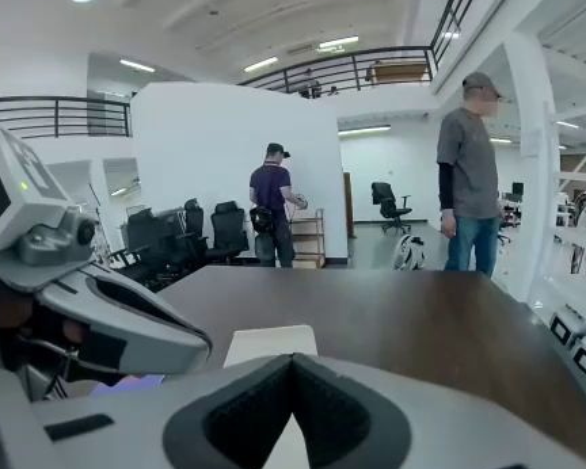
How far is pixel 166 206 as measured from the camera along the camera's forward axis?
3.635 meters

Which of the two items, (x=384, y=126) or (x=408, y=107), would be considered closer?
(x=408, y=107)

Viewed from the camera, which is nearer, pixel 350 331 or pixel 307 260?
pixel 350 331

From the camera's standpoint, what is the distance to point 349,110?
368.0 cm

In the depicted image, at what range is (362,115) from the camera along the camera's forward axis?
3715 millimetres

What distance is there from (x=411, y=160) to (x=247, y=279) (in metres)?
5.267

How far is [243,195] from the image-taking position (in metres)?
3.069

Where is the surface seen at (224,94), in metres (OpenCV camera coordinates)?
(-1.021, -2.148, 2.734)

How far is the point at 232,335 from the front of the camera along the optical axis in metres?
0.445

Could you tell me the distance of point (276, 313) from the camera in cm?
52.1

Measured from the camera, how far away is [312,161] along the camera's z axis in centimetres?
265.4

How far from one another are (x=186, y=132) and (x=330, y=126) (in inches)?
93.30

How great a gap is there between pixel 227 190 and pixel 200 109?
4.725 feet

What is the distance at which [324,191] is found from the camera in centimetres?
269.5

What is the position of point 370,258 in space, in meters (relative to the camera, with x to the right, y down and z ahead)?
(1.198, 0.351, 2.995)

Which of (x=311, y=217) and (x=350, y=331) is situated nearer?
(x=350, y=331)

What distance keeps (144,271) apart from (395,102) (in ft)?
16.270
